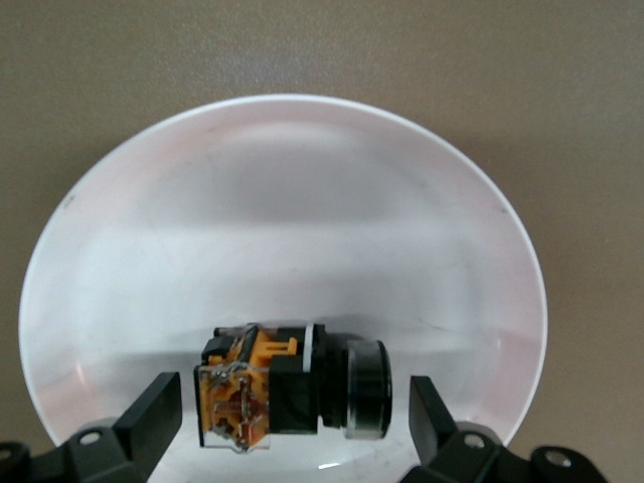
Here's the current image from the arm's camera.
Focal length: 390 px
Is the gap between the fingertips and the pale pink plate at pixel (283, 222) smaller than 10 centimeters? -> yep
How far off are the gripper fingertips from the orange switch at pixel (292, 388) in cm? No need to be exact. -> Around 4 centimeters, I'd say.
